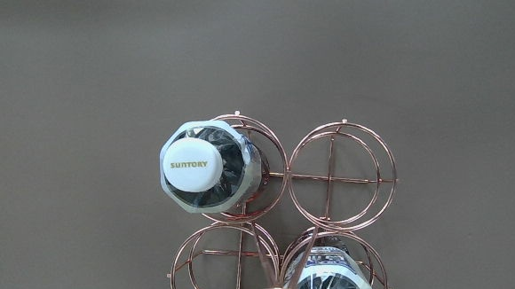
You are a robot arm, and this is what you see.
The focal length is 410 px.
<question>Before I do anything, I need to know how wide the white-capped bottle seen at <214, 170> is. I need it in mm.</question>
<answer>69 millimetres</answer>
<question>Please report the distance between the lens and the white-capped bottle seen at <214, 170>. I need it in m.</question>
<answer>0.277 metres</answer>
